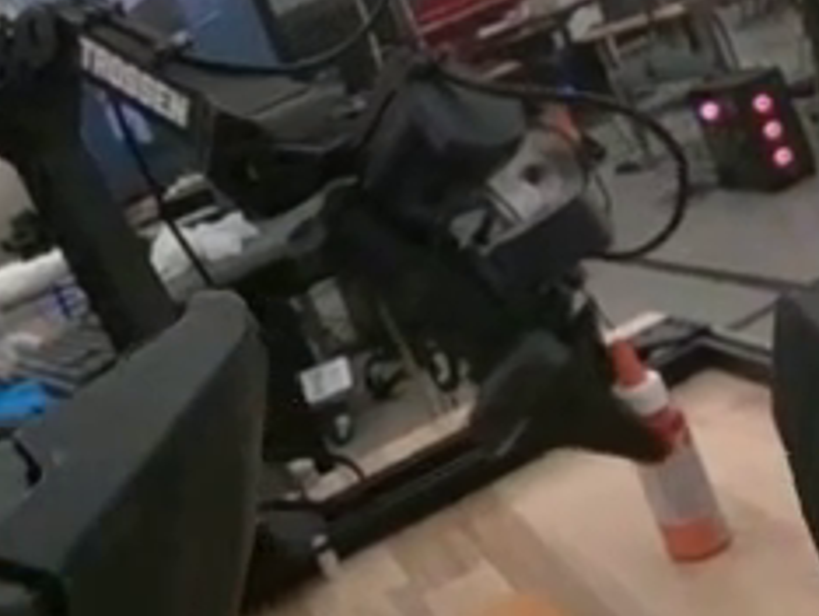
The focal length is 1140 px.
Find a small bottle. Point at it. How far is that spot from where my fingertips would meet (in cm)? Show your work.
Where the fingertips would meet: pixel (523, 334), depth ≈ 10.9 cm
Small bottle: pixel (677, 484), depth ≈ 58.4 cm
Forward = object depth - fingertip depth = 58.4 - 10.9 = 47.5 cm
Right of the fingertips ≈ 12.5 cm
Down from the fingertips ≈ 15.8 cm
Straight-line distance = √(forward² + right² + down²) = √(47.5² + 12.5² + 15.8²) = 51.6 cm
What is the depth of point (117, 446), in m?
0.074
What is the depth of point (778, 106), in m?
4.489
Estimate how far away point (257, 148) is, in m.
0.604
